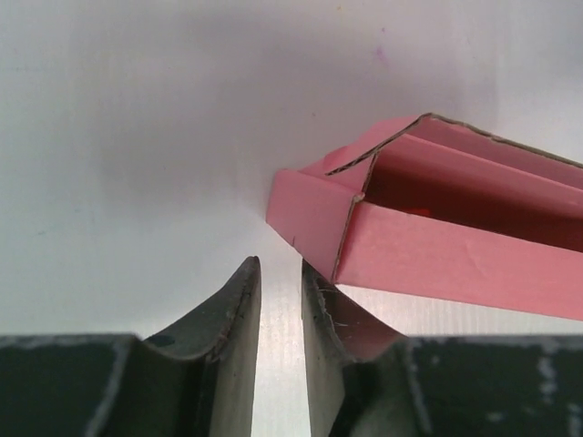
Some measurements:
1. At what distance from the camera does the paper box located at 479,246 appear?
11.4 cm
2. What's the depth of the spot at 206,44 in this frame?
16.2 cm
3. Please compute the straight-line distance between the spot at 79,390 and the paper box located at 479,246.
10.9 cm
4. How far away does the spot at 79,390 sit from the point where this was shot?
3.1 cm
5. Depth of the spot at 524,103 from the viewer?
21.4 cm
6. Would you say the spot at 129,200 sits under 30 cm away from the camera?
yes
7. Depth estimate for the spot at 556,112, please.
22.1 cm
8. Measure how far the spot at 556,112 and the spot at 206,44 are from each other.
19.4 cm
